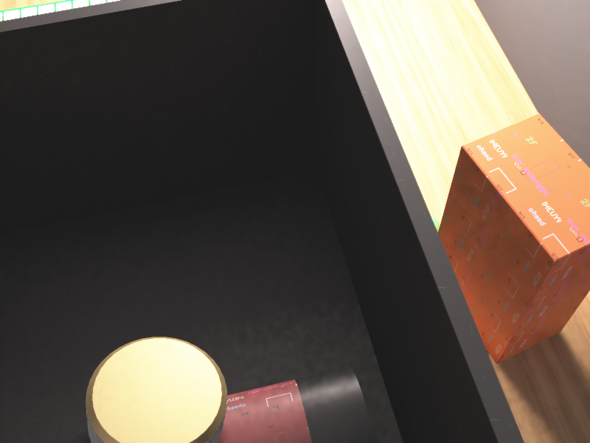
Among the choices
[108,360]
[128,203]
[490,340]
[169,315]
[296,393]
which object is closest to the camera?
[108,360]

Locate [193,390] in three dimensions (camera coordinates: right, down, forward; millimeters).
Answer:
(-62, 104, 427)

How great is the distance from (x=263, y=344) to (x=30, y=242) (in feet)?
0.766

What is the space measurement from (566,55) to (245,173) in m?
0.304

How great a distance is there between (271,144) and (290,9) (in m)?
0.145

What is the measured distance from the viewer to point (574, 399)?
0.532 meters

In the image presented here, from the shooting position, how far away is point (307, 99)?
57.3 cm

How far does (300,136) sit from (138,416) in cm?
29.3

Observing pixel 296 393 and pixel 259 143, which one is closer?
pixel 296 393

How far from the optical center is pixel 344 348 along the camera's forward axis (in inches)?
21.93

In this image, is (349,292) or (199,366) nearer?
(199,366)

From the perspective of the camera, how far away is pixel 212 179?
0.630m

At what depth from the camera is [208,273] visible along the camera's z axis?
59.8 centimetres

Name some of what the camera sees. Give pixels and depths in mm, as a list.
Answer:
- box (519, 234): 438 mm

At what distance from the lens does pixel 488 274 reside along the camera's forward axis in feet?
1.640

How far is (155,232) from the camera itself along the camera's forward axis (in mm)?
622

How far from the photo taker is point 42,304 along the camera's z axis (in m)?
0.587

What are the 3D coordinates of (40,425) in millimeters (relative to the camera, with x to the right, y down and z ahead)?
(-194, 156, 530)
